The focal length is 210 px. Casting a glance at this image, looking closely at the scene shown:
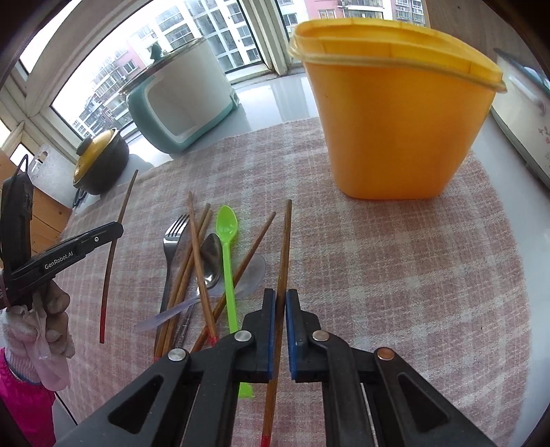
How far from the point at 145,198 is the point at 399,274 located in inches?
13.45

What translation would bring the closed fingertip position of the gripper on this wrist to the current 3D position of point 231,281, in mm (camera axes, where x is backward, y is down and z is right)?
(-39, -2, -38)

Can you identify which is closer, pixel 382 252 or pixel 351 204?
pixel 382 252

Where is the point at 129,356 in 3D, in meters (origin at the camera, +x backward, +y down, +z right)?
(-0.178, 0.140, -0.176)

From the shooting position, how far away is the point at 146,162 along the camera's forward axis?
0.34 meters

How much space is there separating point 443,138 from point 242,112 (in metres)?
0.31

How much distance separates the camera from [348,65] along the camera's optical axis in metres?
0.07

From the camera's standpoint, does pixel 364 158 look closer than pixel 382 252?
Yes

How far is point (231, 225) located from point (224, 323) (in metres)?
0.09

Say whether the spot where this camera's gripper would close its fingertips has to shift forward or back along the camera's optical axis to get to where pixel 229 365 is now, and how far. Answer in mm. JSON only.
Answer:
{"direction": "back", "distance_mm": 70}

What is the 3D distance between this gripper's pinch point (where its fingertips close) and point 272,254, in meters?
0.06

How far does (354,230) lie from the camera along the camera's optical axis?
17.3cm

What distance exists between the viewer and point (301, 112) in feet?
0.87

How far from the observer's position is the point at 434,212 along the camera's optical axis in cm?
15.7

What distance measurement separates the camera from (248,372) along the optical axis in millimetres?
62

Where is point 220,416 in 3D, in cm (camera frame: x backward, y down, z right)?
(-3.8, 4.5, -1.4)

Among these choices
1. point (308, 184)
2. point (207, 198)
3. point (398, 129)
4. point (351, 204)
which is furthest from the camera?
point (207, 198)

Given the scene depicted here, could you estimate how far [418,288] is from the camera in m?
0.14

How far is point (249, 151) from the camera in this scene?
0.25 m

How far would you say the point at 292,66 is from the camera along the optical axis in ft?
1.12

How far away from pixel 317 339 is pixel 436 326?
0.12 meters

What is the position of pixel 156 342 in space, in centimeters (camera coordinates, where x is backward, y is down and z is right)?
(-17.6, 10.8, -12.6)

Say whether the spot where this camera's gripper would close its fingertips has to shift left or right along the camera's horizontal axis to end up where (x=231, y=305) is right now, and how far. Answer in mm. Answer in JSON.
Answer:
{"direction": "left", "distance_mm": 36}

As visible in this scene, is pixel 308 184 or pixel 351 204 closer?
pixel 351 204

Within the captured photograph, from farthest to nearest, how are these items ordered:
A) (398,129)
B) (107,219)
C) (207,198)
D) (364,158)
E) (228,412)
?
(107,219)
(207,198)
(364,158)
(398,129)
(228,412)

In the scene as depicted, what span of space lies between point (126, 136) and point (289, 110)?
49.7 centimetres

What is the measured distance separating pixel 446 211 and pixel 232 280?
20.8cm
